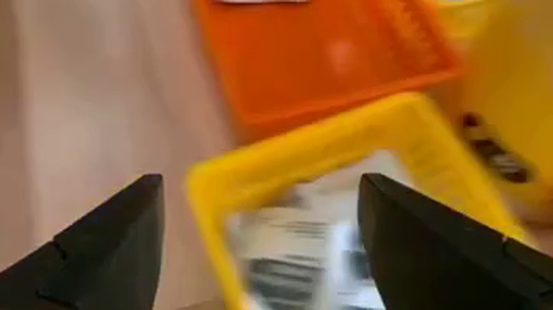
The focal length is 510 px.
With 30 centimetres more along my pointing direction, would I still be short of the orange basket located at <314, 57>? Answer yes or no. no
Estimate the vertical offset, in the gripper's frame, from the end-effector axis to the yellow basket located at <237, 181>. In the tool frame, the vertical correction needed to align with the yellow basket located at <237, 181> is 5.0 centimetres down.
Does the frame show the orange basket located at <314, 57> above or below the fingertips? In the frame, the orange basket located at <314, 57> is above the fingertips.
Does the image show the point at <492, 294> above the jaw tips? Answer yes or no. No.
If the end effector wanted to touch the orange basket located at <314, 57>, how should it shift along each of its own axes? Measured from the fingertips in the end effector's frame, the orange basket located at <314, 57> lies 4.6 centimetres right, 2.4 centimetres down and 20.1 centimetres forward.
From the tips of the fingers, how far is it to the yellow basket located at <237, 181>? The yellow basket located at <237, 181> is located 10.9 centimetres from the end effector's fingertips.
